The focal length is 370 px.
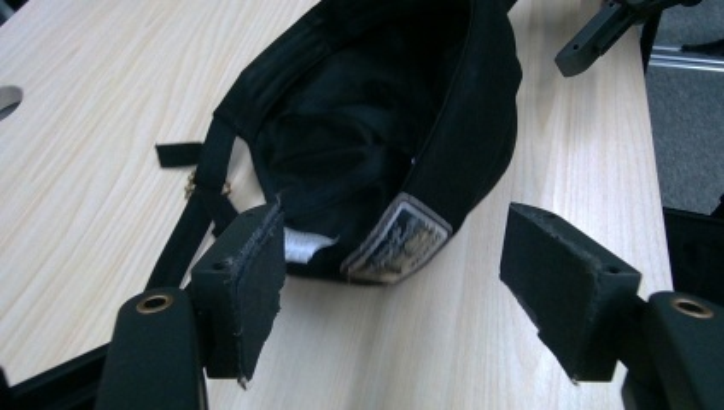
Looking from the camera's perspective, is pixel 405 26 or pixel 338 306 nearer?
pixel 338 306

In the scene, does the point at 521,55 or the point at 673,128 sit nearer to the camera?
the point at 521,55

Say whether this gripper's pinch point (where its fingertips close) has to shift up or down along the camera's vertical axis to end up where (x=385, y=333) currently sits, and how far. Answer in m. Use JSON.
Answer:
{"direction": "down", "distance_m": 0.061}

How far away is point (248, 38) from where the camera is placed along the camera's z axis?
1.080 ft

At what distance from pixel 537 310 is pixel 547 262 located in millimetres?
13

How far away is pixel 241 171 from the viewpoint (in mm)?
257

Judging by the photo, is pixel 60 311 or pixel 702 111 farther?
pixel 702 111

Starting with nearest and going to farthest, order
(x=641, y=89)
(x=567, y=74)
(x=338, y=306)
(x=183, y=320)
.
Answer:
(x=183, y=320), (x=338, y=306), (x=567, y=74), (x=641, y=89)

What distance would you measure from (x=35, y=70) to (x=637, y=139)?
496mm

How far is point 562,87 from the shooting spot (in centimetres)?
26.5

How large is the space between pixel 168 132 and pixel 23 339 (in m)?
0.158

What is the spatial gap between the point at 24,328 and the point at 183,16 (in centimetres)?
29.1

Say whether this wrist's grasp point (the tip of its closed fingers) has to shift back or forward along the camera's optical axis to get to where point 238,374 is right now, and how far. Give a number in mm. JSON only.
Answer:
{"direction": "back", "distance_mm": 39}

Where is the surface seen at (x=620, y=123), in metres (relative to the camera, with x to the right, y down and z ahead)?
(0.173, -0.055, 0.246)

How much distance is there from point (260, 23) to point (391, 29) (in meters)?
0.153

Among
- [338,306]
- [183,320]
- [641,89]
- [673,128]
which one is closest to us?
[183,320]

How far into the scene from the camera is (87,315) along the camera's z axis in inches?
8.59

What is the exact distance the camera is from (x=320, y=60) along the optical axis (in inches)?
10.17

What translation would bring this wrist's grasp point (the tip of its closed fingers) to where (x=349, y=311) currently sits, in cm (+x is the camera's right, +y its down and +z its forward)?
(-1.7, 5.1, 9.1)

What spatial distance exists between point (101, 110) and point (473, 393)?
0.340 metres

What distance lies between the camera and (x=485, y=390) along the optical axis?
180 mm

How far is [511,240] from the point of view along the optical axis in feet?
0.332

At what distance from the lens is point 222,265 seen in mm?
72

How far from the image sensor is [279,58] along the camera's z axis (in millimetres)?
253

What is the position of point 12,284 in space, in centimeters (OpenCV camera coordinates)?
(-22.1, 5.0, 23.3)

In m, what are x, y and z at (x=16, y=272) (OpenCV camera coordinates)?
(-0.223, 0.043, 0.237)

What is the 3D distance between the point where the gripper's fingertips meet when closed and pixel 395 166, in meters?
0.113
